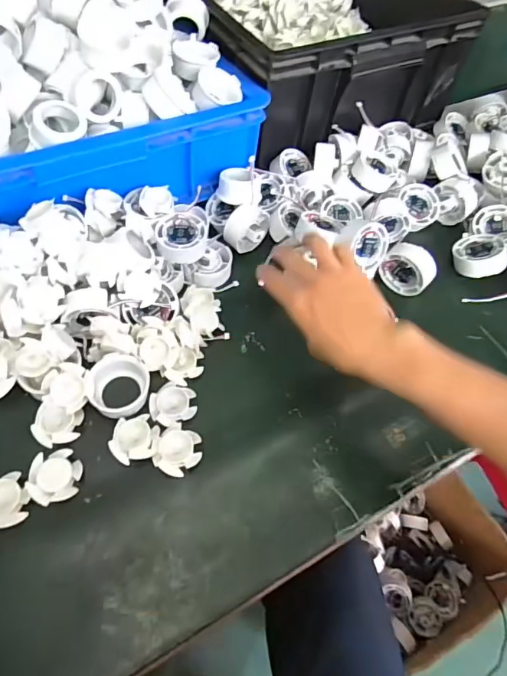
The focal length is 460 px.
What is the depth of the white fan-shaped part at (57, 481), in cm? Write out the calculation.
Edge pixels: (27, 477), (81, 477)
True size ≈ 4.4 cm
Size in the image = 81 - 27 = 54 px
Distance = focal length · true size / size in the image = 460 · 4.4 / 54 = 37.5 cm
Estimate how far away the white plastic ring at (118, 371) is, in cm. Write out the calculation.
Edge pixels: (116, 353), (116, 419)
True size ≈ 6.0 cm
Size in the image = 419 - 353 = 66 px
Distance = focal length · true size / size in the image = 460 · 6.0 / 66 = 41.8 cm
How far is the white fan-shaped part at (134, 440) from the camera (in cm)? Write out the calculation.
Edge pixels: (109, 440), (157, 440)
True size ≈ 4.1 cm
Size in the image = 157 - 109 = 48 px
Distance = focal length · true size / size in the image = 460 · 4.1 / 48 = 39.3 cm
